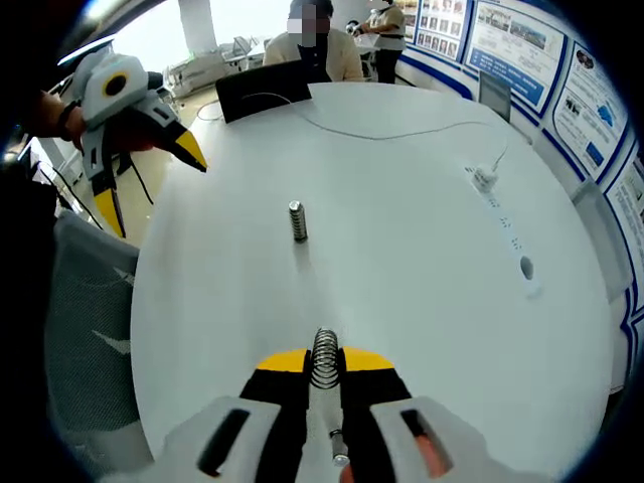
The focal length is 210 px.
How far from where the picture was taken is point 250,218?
0.26 metres

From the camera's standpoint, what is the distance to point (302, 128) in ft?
1.21

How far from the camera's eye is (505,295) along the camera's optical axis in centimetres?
20.6

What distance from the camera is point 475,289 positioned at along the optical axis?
213 millimetres

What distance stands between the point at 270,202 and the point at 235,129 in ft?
0.86

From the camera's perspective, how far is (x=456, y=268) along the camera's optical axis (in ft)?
0.74

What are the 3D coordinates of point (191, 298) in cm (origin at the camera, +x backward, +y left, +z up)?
(-20.8, 15.8, -5.8)

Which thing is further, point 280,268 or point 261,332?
point 280,268

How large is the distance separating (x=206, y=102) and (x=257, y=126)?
10.882 ft

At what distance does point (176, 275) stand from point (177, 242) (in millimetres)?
52

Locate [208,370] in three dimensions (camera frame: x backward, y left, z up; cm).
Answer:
(-17.1, 12.3, -12.8)

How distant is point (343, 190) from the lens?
0.28 meters

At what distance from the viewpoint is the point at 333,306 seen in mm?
209

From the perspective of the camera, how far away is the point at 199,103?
2369mm

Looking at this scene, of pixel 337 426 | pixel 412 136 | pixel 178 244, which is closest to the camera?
pixel 337 426

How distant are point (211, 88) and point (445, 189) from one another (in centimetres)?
460.2

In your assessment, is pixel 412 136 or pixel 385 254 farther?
pixel 412 136

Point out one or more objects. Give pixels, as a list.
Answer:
- small steel spring (324, 356)
